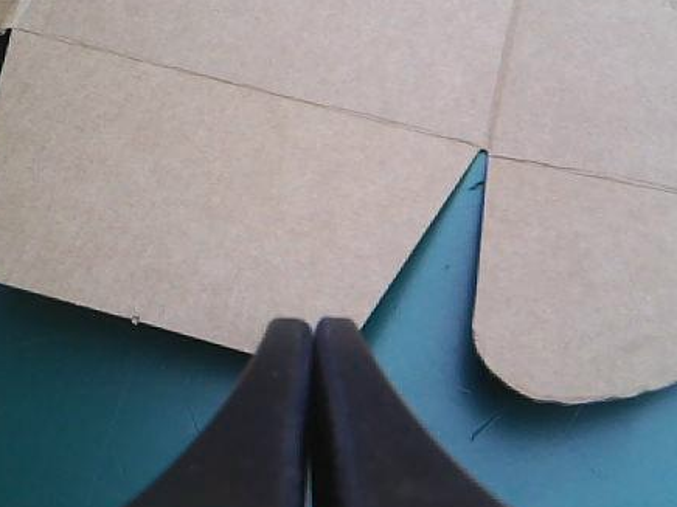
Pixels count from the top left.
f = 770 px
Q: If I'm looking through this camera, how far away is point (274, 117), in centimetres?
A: 26.8 centimetres
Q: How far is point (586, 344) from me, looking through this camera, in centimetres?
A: 23.4 centimetres
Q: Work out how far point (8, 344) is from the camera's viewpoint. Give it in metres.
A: 0.249 metres
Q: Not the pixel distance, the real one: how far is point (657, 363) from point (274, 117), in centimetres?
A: 14.4 centimetres
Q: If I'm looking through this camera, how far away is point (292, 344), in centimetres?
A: 10.8 centimetres
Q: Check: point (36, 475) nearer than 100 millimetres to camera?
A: Nope
